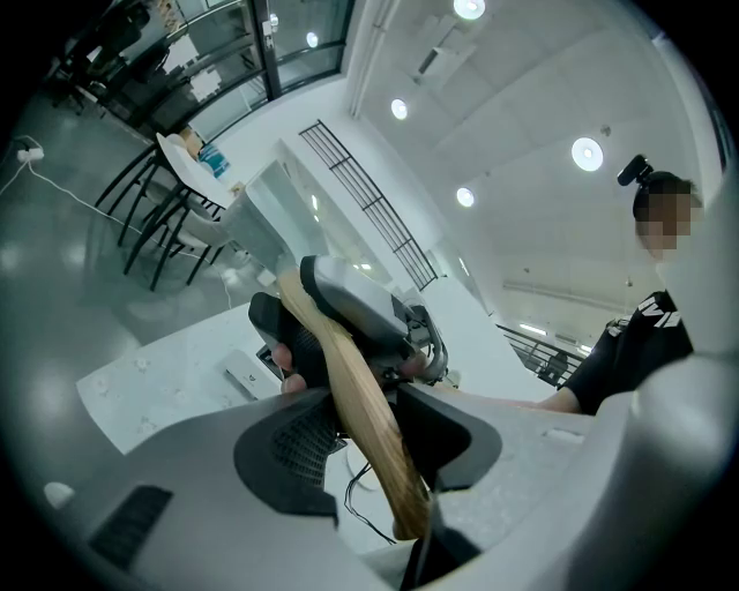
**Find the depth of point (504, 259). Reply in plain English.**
5.15 meters.

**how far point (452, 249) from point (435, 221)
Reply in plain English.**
Estimated: 1.26 meters.

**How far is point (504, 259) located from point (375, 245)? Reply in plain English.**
Somewhere around 4.56 meters.

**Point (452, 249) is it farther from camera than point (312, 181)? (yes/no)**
Yes.

